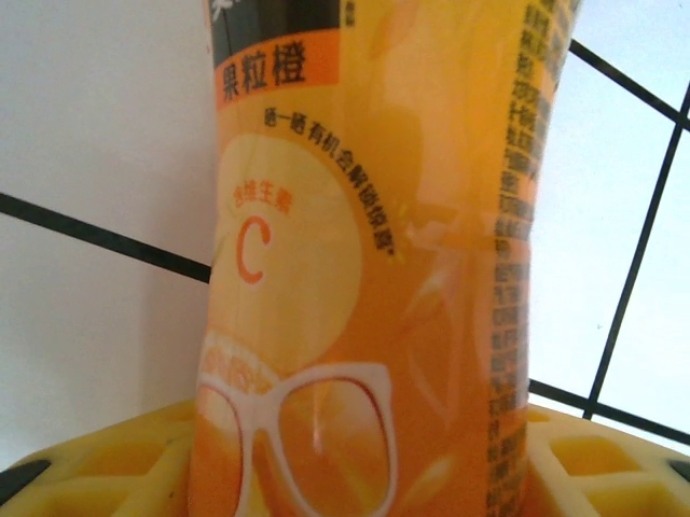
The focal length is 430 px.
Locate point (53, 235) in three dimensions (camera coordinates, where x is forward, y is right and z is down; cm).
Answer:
(9.0, -6.1, -0.5)

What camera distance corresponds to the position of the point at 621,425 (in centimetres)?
14.0

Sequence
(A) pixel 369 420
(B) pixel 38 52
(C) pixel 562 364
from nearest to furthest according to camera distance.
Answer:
(A) pixel 369 420 → (B) pixel 38 52 → (C) pixel 562 364

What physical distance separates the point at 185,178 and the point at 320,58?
5.8 cm

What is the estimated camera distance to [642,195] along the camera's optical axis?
137mm

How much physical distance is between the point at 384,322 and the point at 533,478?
0.106ft

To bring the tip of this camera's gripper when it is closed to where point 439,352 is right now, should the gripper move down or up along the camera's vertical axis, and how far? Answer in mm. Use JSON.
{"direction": "up", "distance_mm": 23}

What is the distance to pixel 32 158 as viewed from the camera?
3.46 inches

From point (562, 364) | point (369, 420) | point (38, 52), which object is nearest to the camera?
point (369, 420)

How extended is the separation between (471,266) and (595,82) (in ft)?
0.371

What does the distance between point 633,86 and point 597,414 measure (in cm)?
10.5

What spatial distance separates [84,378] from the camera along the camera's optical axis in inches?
3.65

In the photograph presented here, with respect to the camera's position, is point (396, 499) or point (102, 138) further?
point (102, 138)

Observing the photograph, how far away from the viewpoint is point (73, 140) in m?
0.090

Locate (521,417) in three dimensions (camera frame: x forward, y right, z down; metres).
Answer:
(0.058, 0.024, 0.021)

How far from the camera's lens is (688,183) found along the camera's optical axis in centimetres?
14.3

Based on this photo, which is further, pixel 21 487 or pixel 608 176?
pixel 608 176

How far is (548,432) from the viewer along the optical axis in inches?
2.85

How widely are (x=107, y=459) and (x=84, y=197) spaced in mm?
54

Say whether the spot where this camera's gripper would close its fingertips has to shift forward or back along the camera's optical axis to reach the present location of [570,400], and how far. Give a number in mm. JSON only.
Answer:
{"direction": "forward", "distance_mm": 39}

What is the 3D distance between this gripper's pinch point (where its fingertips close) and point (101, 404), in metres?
0.055

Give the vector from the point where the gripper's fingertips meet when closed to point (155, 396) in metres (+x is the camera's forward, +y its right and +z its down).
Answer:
(0.003, -0.044, -0.003)

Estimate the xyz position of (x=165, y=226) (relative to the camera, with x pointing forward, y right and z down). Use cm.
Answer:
(9.6, -4.0, -0.8)

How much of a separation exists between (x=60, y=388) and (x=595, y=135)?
15.9 centimetres

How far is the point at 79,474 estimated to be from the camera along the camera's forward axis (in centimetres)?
6.1

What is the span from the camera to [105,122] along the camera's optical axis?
9.1 cm

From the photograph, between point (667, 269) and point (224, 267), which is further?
point (667, 269)
